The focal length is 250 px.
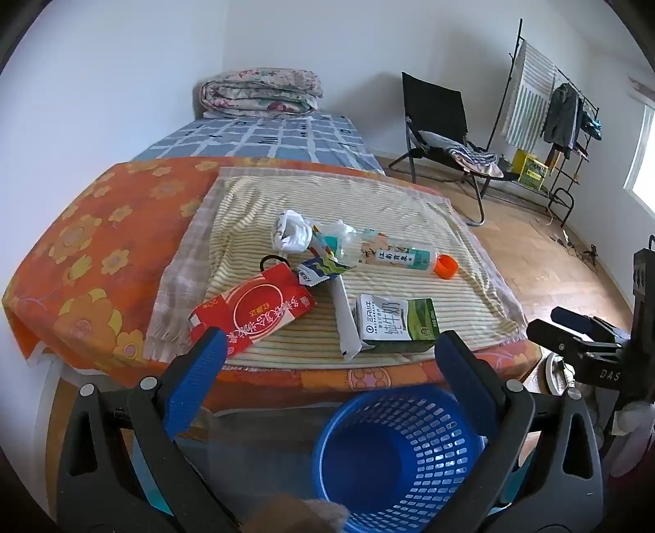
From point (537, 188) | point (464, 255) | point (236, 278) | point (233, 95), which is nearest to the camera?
point (236, 278)

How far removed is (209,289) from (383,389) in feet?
0.849

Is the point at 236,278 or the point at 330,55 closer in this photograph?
the point at 236,278

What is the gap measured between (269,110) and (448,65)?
4.810 feet

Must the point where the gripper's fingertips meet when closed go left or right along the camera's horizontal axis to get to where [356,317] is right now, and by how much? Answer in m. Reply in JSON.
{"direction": "right", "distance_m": 0.035}

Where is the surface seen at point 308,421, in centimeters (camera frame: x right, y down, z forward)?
(-4.3, 34.3, 45.2)

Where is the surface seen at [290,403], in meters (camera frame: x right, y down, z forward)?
(-0.049, 0.188, 0.287)

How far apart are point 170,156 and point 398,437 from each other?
109.7cm

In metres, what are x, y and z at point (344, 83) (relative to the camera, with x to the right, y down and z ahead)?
(0.124, -1.316, 1.569)

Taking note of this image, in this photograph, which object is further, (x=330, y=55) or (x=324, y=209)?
(x=330, y=55)

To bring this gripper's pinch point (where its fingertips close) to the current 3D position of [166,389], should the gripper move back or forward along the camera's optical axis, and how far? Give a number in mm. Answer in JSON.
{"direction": "back", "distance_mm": 66}

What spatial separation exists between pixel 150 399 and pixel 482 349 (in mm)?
418

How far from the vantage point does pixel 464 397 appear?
8.0 cm

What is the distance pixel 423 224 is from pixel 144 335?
58.2 centimetres

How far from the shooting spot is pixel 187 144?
0.843m

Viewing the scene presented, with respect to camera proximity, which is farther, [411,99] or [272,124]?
[411,99]

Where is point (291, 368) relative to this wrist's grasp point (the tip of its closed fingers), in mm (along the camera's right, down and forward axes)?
(-42, 91, 138)

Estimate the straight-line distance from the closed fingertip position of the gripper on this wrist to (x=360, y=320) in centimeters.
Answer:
16.6

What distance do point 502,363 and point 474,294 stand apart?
0.470ft

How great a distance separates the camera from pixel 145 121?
75.5cm

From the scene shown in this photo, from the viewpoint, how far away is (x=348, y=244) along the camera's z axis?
1.267 ft

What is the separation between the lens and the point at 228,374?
25.0cm

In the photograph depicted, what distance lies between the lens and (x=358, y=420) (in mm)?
410

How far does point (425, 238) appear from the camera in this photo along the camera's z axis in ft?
1.680

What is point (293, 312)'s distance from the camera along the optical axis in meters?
0.300

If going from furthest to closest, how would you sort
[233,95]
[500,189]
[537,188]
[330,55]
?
[500,189] → [537,188] → [330,55] → [233,95]

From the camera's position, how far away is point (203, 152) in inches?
30.81
